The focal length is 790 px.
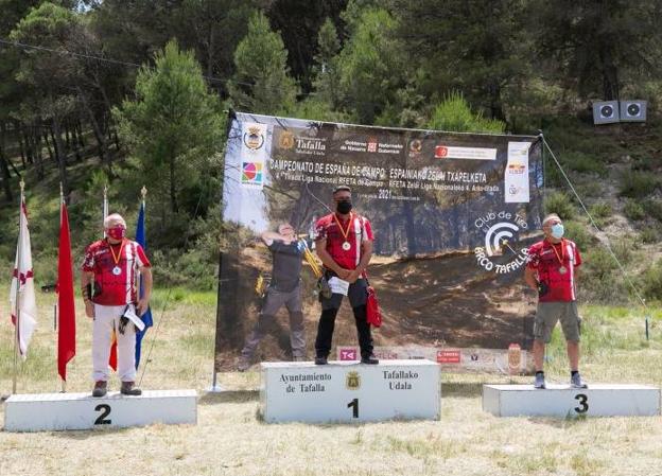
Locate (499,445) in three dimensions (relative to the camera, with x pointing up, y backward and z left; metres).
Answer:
(-1.50, -5.73, -1.21)

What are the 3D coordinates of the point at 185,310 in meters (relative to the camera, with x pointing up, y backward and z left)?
(-1.49, -16.33, 3.00)

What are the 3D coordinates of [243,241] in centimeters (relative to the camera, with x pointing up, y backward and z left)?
(-3, -829, 91)

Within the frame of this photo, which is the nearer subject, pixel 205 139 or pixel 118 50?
pixel 205 139

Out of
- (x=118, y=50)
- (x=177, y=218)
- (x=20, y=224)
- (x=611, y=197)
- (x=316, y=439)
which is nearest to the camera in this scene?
(x=316, y=439)

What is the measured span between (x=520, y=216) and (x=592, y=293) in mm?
9771

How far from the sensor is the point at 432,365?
6844mm

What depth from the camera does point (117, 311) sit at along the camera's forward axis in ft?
21.9

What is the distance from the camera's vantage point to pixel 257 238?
830 centimetres

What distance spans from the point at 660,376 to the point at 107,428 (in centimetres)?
623

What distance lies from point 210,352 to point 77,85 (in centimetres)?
2831

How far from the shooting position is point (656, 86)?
27.1 meters

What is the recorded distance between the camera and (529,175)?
9023 millimetres

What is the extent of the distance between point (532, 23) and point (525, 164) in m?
17.1

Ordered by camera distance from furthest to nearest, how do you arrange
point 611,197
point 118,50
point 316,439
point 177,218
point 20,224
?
point 118,50, point 177,218, point 611,197, point 20,224, point 316,439

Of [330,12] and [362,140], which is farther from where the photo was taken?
[330,12]

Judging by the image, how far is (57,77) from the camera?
115 feet

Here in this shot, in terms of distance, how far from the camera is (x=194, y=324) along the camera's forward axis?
14.1 m

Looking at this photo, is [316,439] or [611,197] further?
[611,197]

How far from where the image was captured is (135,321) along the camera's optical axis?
661 centimetres

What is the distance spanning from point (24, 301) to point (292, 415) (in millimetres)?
2962

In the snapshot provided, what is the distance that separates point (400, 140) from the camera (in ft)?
28.8

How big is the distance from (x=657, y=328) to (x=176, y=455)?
1021 cm
